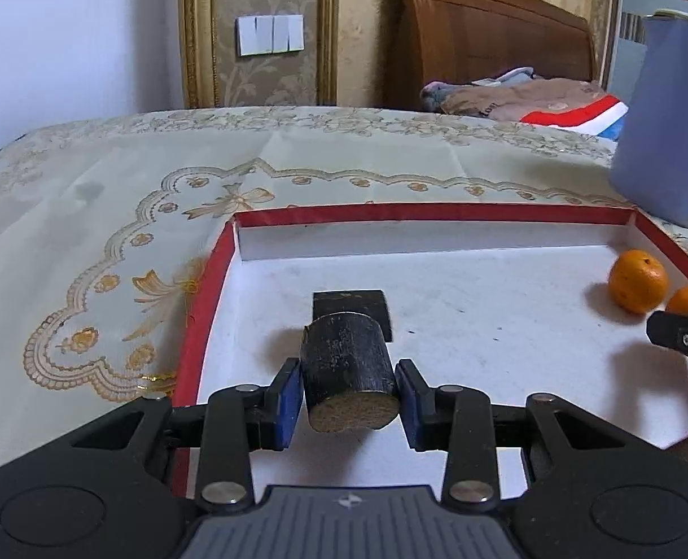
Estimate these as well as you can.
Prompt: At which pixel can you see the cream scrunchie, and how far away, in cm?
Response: Not in view.

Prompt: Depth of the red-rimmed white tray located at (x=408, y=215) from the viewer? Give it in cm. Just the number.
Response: 26.4

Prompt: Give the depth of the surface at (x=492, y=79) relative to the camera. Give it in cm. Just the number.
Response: 130.1

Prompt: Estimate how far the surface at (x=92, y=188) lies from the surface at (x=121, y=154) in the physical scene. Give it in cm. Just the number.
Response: 9.2

